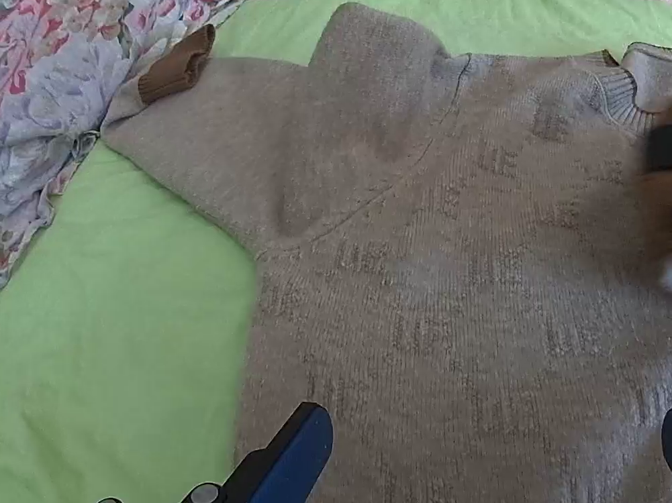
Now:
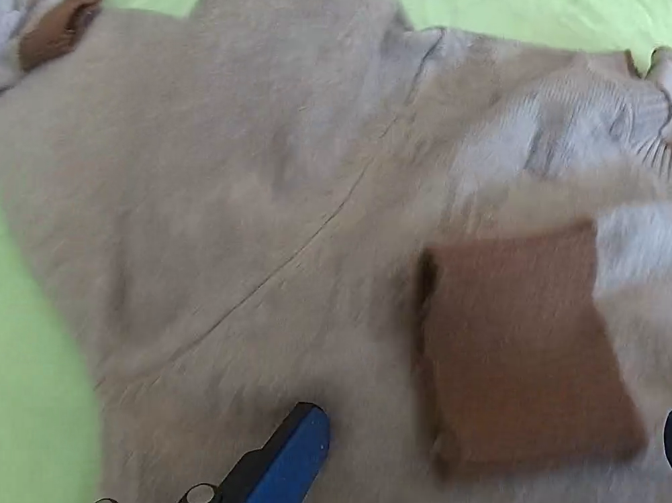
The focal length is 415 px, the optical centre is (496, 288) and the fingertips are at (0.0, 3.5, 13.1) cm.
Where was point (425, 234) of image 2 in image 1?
[469, 171]
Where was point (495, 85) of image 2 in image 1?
[510, 87]
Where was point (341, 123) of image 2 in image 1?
[413, 115]
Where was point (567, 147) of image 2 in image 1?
[559, 118]
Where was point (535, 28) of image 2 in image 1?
[538, 45]
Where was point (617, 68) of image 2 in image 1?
[596, 62]
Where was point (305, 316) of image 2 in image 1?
[399, 212]
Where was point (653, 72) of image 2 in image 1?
[624, 60]
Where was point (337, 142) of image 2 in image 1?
[412, 126]
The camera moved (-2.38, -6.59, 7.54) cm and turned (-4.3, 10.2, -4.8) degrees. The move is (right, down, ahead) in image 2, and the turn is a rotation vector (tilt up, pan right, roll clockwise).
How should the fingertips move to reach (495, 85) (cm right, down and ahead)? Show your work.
Same point in image 1: (510, 87)
Lens distortion: too large to triangulate
Depth ≈ 16.8 cm
Right of the camera ≈ -0.1 cm
Down from the camera ≈ -9.0 cm
Offset = (right, down, depth) - fingertips = (-0.1, -9.0, 16.8) - (0.0, 3.5, 13.1) = (-0.1, -12.5, 3.7) cm
Would the fingertips close on that exact spot? no
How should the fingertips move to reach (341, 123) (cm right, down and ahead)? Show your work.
Same point in image 1: (413, 115)
Lens distortion: too large to triangulate
Depth ≈ 13.2 cm
Right of the camera ≈ -5.5 cm
Down from the camera ≈ -5.9 cm
Offset = (right, down, depth) - fingertips = (-5.5, -5.9, 13.2) - (0.0, 3.5, 13.1) = (-5.5, -9.4, 0.1) cm
Would the fingertips close on that exact spot? no
